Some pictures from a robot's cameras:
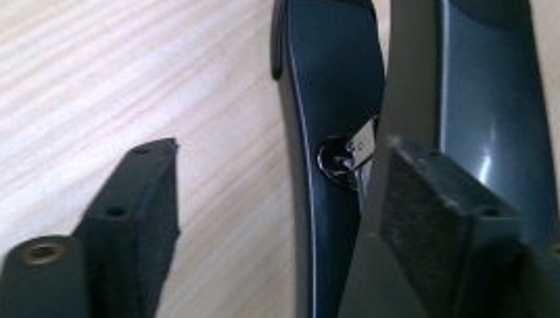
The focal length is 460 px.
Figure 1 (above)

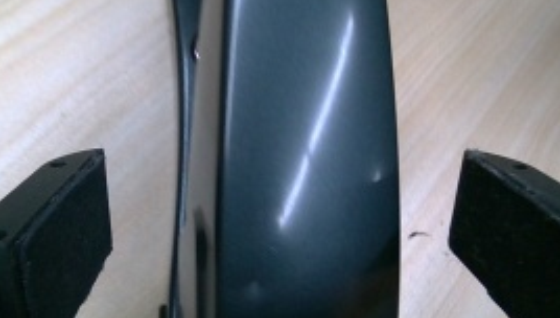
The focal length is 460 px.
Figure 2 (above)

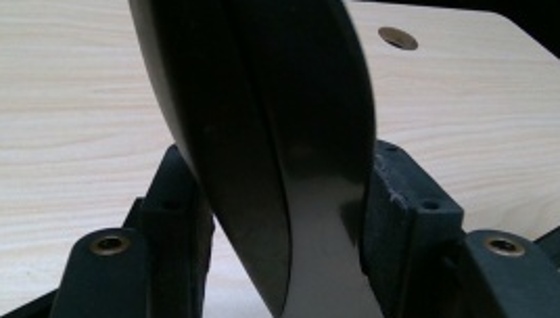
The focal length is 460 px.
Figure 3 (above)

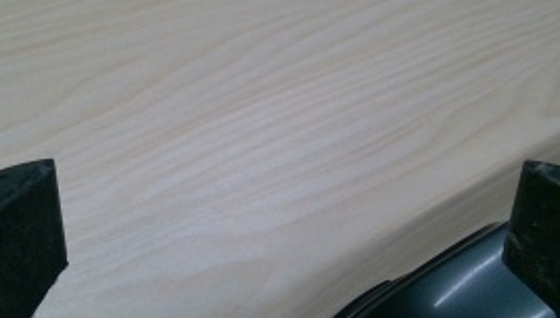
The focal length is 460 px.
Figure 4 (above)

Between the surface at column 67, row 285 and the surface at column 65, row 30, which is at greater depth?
surface at column 65, row 30

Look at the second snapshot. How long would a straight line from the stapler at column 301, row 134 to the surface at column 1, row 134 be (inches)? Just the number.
4.4

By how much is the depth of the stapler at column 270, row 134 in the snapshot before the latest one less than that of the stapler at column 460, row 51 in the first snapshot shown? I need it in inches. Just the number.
1.8

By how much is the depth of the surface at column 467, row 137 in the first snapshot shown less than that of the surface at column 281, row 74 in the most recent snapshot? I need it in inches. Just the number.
6.2

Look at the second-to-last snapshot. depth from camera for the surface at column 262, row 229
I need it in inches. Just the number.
3.2

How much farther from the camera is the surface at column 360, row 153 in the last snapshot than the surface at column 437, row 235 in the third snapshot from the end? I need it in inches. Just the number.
2.6

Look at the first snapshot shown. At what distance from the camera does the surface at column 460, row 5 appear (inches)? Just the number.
4.5

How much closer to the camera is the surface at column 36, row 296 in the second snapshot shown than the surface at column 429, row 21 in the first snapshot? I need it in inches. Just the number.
1.9

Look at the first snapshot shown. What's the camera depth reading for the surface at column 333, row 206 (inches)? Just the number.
6.7

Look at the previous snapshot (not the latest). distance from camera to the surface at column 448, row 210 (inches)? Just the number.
3.1

